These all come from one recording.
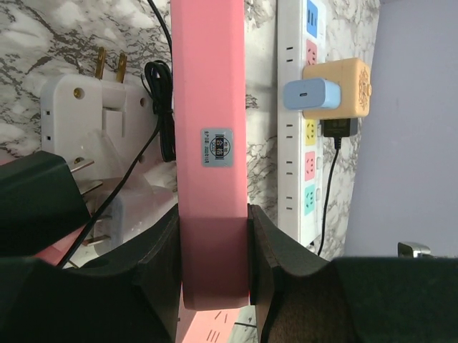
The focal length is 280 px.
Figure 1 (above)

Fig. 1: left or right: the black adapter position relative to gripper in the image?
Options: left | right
left
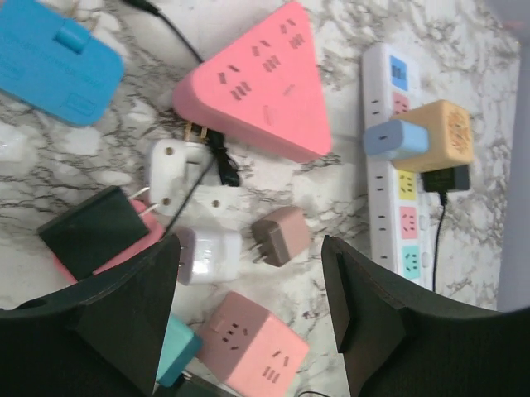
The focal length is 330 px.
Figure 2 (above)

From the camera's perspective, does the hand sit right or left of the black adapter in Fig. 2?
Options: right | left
right
